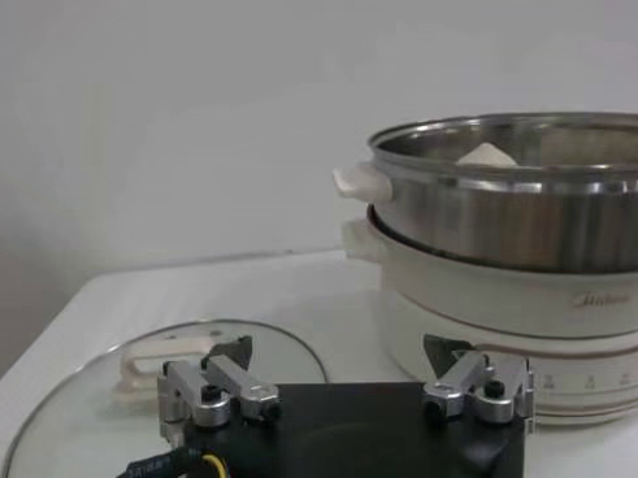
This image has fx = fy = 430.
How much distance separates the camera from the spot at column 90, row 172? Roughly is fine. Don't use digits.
sixty-five centimetres

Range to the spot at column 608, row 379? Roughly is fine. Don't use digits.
thirty-two centimetres

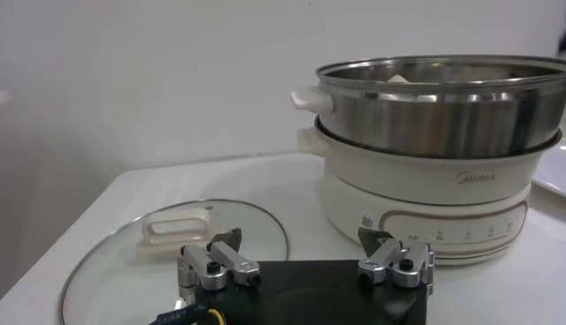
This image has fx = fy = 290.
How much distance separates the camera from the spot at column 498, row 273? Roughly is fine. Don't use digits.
thirty-three centimetres

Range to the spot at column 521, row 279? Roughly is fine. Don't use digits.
thirty-two centimetres

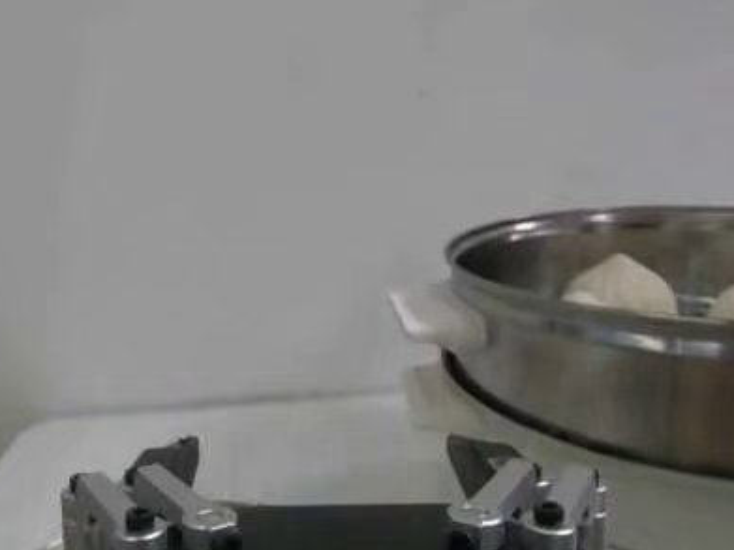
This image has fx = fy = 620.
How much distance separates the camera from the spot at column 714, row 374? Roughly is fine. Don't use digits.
twenty-seven centimetres

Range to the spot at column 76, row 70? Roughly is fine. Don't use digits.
fifty-nine centimetres

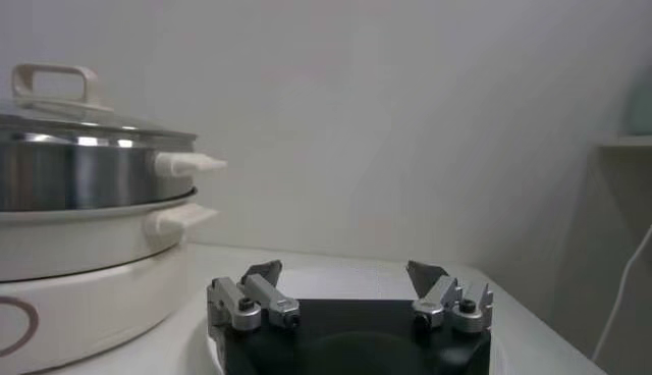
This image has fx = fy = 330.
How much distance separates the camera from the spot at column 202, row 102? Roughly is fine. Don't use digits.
sixty-six centimetres

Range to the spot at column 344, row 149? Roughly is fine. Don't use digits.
sixty-seven centimetres

